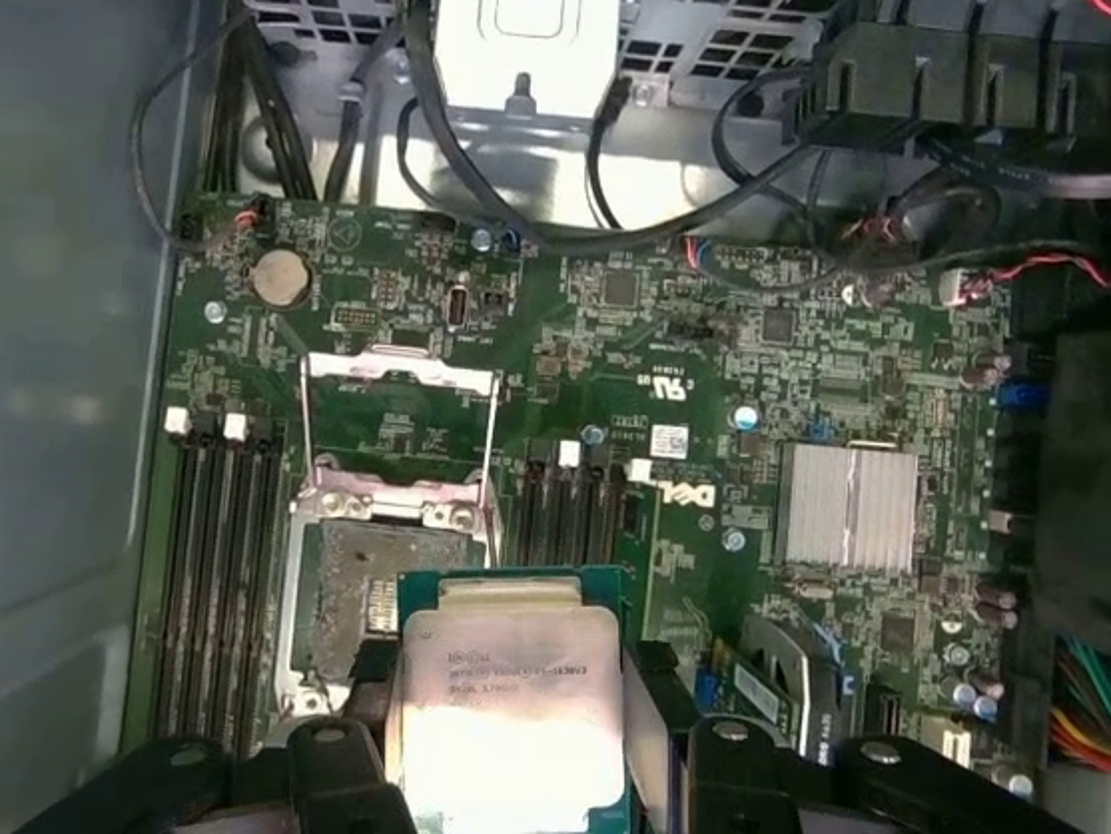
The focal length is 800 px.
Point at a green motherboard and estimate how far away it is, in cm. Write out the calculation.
Location: (669, 406)
Edges: (154, 473), (987, 491)
Apparent size = √((987 - 154)² + (491 - 473)²) = 833 px
Actual size ≈ 30.0 cm
Distance = focal length · actual size / apparent size = 800 · 30.0 / 833 = 28.8 cm
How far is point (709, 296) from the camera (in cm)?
28.8
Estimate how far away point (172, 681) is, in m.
0.281
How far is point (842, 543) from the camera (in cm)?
27.3
